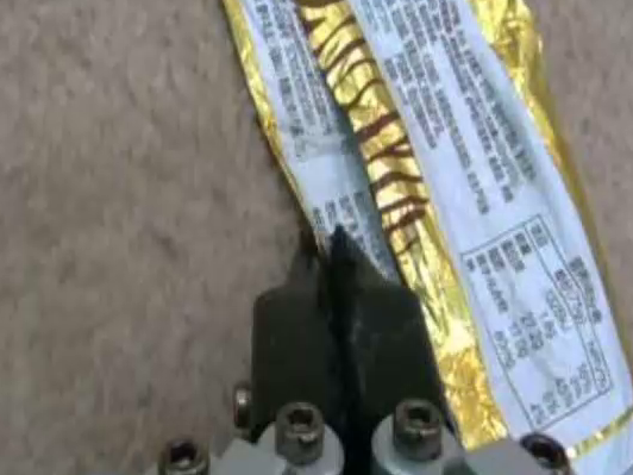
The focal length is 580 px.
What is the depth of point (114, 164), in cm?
11.9
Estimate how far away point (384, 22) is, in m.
0.14
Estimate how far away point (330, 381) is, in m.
0.10
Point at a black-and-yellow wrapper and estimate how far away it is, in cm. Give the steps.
Pixel: (417, 20)
Edge pixels: (369, 188), (550, 102)
Size in pixels = √((550 − 369)² + (188 − 102)²) = 200 px
Real size ≈ 4.8 cm
Distance from the camera = focal length × real size ÷ size in pixels = 580 × 4.8 ÷ 200 = 13.9 cm
